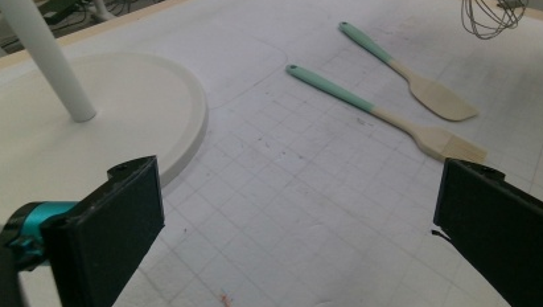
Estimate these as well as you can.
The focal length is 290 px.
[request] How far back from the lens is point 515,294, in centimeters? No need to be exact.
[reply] I'd estimate 7 cm.
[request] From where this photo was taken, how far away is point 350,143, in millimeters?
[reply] 247 mm.
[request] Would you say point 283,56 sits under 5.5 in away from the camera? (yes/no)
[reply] no
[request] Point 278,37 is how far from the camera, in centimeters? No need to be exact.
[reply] It's 37 cm away.
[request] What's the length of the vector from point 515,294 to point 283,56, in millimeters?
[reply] Looks like 312 mm.
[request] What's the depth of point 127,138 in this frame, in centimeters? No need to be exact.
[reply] About 23 cm.
